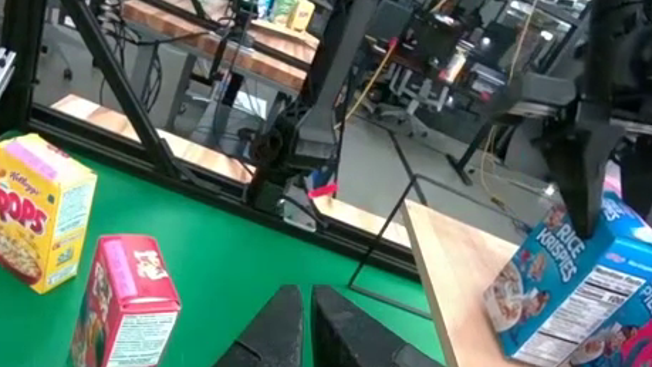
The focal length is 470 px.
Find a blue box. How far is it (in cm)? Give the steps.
Location: (568, 280)
Edge pixels: (501, 341), (634, 213)
Size in the image = √((634 − 501)² + (341 − 213)²) = 185 px
True size ≈ 13.1 cm
Distance from the camera = focal length × true size / size in the image = 470 × 13.1 / 185 = 33.3 cm
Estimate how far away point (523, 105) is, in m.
0.300
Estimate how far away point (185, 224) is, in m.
0.605
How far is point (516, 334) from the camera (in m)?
0.358
